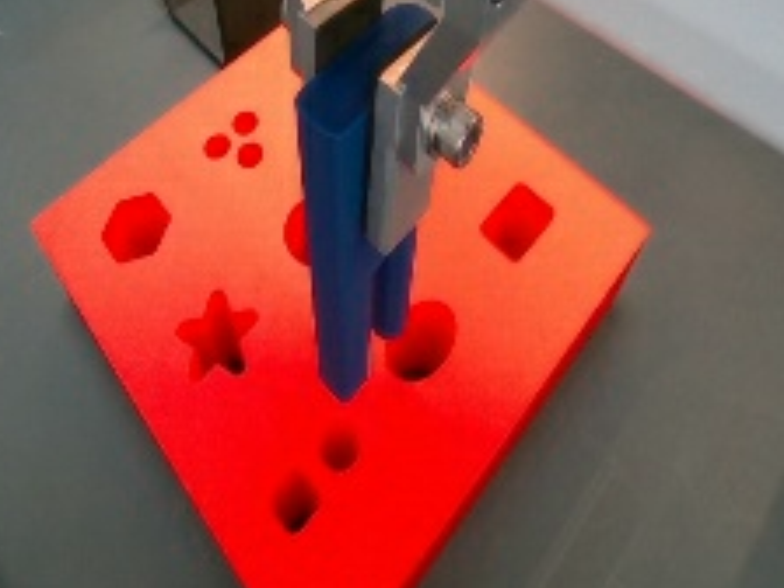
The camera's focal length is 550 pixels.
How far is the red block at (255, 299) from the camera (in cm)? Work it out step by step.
Actual size ~ 23.6 cm
Edges: (84, 180), (495, 465)
Size in the image = sqrt((495 - 84)**2 + (465 - 180)**2) = 500 px
Depth = focal length * actual size / size in the image = 550 * 23.6 / 500 = 26.0 cm
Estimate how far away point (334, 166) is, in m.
0.12
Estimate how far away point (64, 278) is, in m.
0.27
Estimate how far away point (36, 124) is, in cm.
39.1
